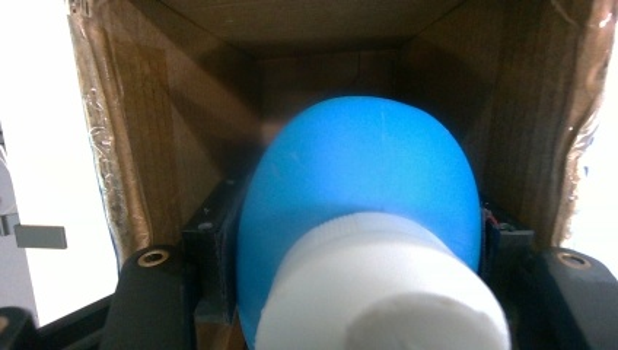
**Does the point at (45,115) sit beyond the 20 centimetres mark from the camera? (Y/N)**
Y

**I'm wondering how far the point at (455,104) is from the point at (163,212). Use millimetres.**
about 101 millimetres

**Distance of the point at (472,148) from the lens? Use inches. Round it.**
about 4 inches

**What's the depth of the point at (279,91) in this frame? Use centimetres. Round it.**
about 22 centimetres

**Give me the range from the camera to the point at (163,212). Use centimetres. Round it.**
about 7 centimetres

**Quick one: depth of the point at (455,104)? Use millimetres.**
about 113 millimetres

